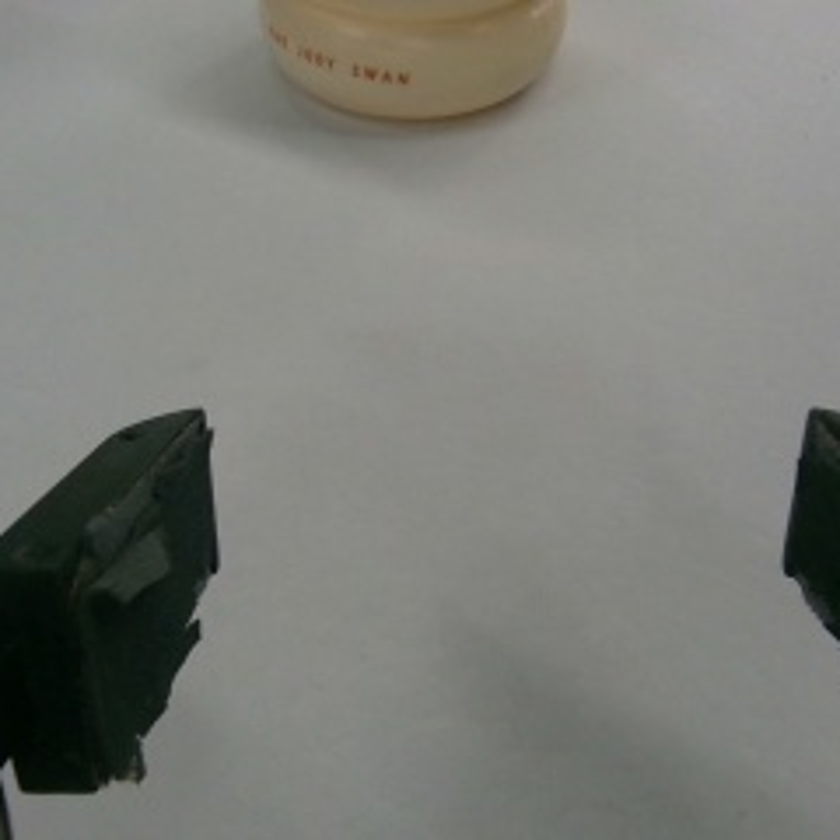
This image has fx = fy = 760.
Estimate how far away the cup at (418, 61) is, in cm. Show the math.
Actual size ≈ 8.7 cm
Edges: (278, 61), (551, 61)
Size in the image = 551 - 278 = 273 px
Distance from the camera = focal length × actual size / size in the image = 760 × 8.7 / 273 = 24.2 cm
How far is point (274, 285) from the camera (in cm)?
20.3
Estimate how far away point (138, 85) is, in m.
0.259
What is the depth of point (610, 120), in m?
0.249
